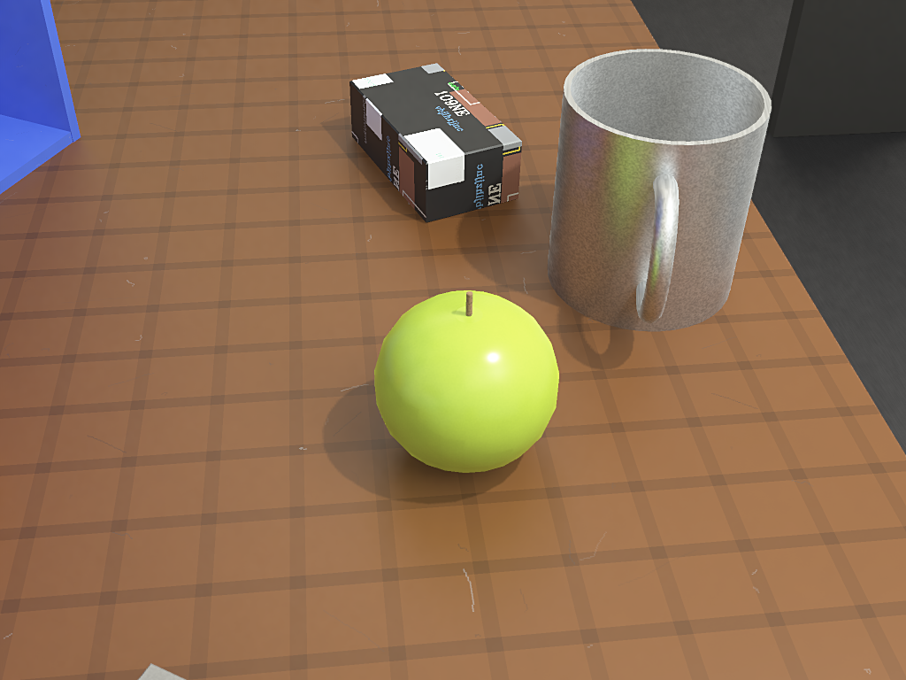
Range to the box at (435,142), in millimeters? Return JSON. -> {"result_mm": 571}
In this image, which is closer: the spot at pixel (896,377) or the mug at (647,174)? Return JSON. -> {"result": "mug at (647,174)"}
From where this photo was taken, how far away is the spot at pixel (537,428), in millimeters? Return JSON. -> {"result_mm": 415}
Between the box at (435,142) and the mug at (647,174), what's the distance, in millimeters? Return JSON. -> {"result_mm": 148}
